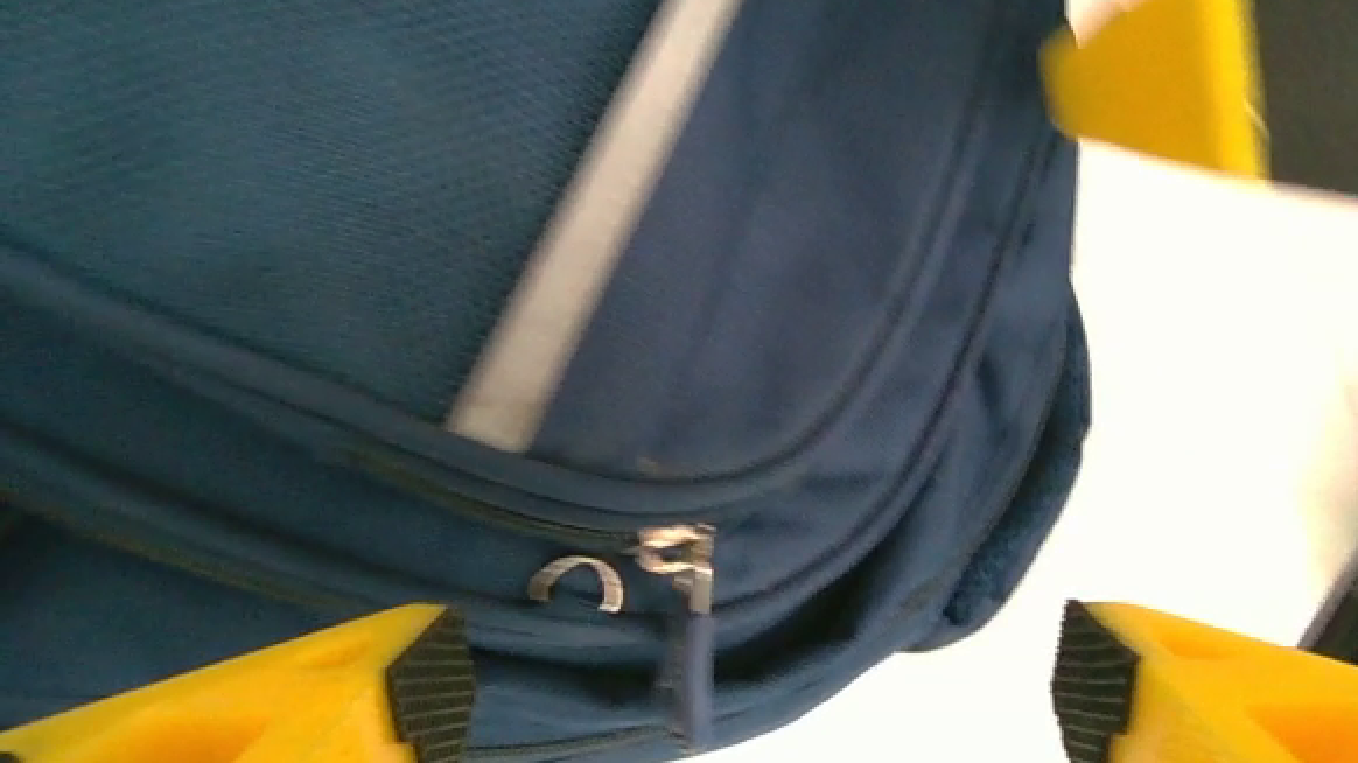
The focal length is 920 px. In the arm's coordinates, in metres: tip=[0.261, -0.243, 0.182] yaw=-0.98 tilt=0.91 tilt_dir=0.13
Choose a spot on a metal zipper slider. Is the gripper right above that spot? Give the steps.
Metal zipper slider: at (677, 554)
Spot straight below the gripper: (544, 644)
Gap right in the image: about 0.015 m
Gap up in the image: about 0.014 m
Image right, in the arm's axes = (cos(yaw), sin(yaw)) = (cos(-0.98), sin(-0.98)) = (0.557, -0.830)
Image up, in the arm's axes = (-sin(yaw), cos(yaw)) = (0.830, 0.557)
Move = gap right * image right + gap up * image up = 0.015 * (0.557, -0.830) + 0.014 * (0.830, 0.557) = (0.020, -0.005) m
New position = tip + move = (0.261, -0.243) + (0.020, -0.005) = (0.281, -0.248) m
Distance to move = sqrt(0.020^2 + (-0.005)^2) = 0.021 m
Lined up (within 0.02 m)? 0.021 >= 0.02, so no
